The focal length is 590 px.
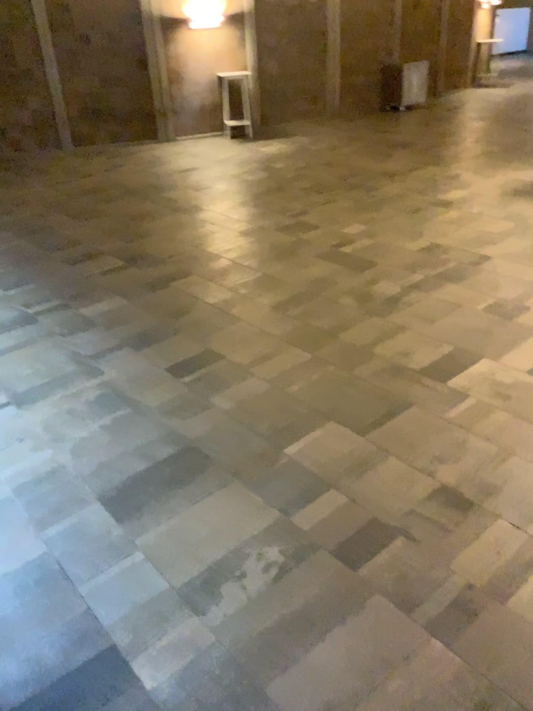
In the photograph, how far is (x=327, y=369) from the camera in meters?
3.88

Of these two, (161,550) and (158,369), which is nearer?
(161,550)

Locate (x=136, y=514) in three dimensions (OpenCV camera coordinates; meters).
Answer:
(-0.62, 0.80, 2.81)

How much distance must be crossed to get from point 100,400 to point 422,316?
243 centimetres

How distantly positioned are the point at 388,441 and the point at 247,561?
108 centimetres

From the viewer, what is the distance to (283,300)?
15.9ft

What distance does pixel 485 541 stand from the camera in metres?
2.54

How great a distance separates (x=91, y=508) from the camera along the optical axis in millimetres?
2861

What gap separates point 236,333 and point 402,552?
2.27 metres

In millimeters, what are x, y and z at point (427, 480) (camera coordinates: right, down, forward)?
(803, 656, 2902)

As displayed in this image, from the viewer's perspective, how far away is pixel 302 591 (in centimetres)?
238

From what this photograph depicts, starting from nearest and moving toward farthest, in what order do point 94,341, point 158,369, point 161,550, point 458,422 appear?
point 161,550 → point 458,422 → point 158,369 → point 94,341

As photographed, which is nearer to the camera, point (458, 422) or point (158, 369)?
point (458, 422)

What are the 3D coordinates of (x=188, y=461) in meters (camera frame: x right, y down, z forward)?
(-0.41, 0.61, 3.14)

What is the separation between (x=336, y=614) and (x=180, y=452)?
1.27 meters

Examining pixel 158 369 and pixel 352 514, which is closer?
pixel 352 514

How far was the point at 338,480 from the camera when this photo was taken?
9.66 ft

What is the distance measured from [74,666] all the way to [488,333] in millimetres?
3311

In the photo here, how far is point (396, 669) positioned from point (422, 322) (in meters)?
2.76

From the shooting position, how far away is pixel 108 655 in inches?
85.8

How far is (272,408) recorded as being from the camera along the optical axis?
3.53 metres

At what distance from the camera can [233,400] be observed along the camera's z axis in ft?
11.9

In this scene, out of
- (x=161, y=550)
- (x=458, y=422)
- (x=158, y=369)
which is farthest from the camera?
(x=158, y=369)
